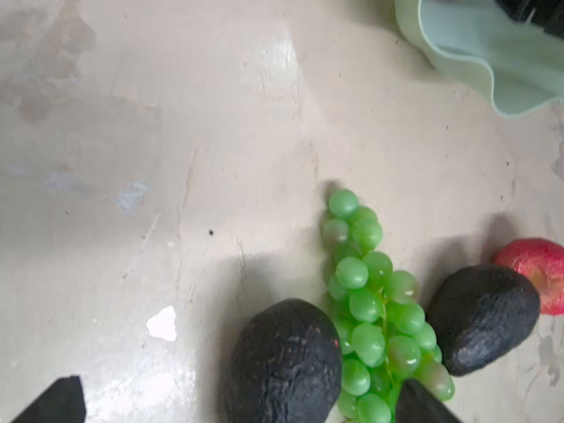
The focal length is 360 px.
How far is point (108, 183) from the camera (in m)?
0.197
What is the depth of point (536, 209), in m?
0.353
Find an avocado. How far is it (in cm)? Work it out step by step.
Position in the image: (280, 391)
Opposite edges: (228, 369), (326, 418)
Span in pixels = √((326 − 228)² + (418 − 369)²) = 110 px
Physical span ≈ 5.4 cm
Distance from the camera = focal length × physical span / span in pixels = 360 × 5.4 / 110 = 17.7 cm
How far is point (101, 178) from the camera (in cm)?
19.6
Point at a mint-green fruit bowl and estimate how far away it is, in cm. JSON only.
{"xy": [526, 68], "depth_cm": 29.6}
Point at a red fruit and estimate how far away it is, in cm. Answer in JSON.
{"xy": [537, 258], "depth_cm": 28.4}
